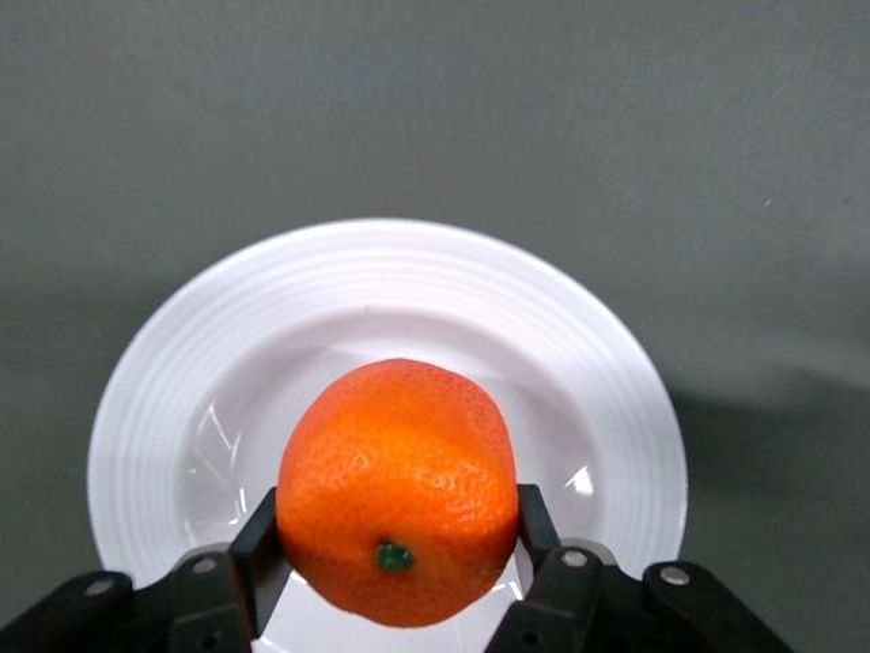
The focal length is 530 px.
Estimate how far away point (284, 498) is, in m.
0.13
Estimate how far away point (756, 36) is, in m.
0.19
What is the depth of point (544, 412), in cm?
20.3
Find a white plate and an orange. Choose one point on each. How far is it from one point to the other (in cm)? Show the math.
White plate: pixel (210, 391), depth: about 19.1 cm
Orange: pixel (397, 502), depth: about 11.8 cm
Difference in the image plane: about 7.6 cm
Depth difference = 19.1 - 11.8 = 7.3 cm
Straight-line distance = sqrt(difference in the image plane^2 + depth difference^2) = sqrt(7.6^2 + 7.3^2) = 10.5 cm
